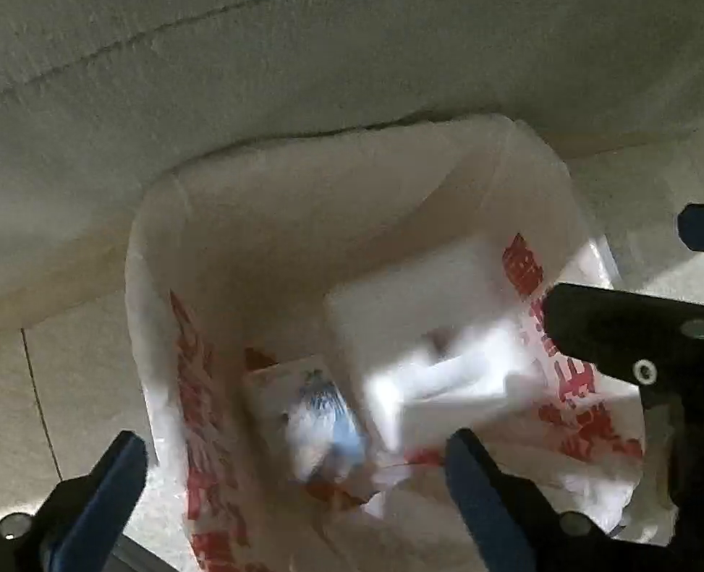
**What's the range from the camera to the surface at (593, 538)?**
Roughly 66 mm from the viewpoint.

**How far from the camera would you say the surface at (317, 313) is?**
Its depth is about 358 mm.

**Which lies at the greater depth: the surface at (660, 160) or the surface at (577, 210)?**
My answer is the surface at (660, 160).

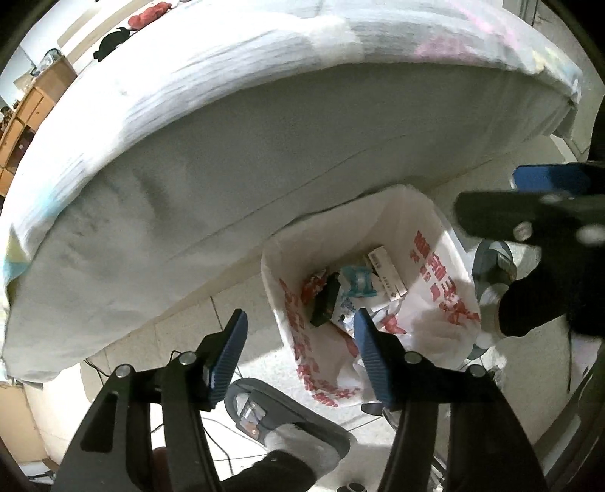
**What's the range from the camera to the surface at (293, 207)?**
Roughly 199 mm from the viewpoint.

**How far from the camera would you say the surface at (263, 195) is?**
Its depth is about 149 mm.

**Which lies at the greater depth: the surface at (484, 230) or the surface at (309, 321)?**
My answer is the surface at (309, 321).

